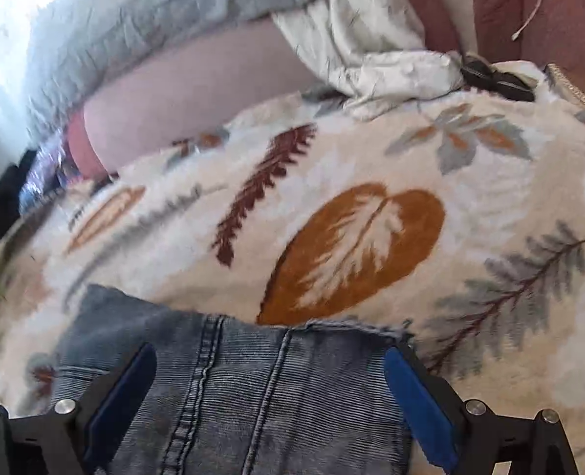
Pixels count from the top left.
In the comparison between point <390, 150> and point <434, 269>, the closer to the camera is point <434, 269>.
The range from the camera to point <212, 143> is 43.5 cm.
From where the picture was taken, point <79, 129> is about 46.7 cm away.
